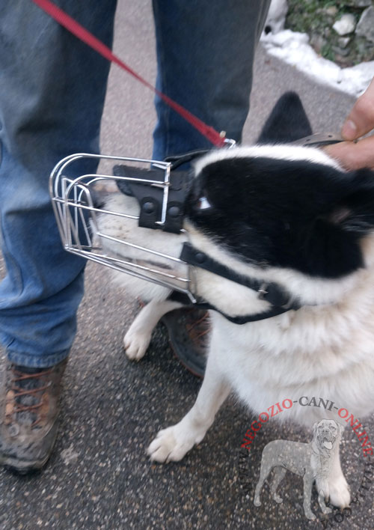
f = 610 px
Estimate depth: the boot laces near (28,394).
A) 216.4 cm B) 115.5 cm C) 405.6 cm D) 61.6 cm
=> B)
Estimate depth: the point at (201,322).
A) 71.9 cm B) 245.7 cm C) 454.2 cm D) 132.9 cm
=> D)
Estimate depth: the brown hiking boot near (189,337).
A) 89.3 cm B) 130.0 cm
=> B)
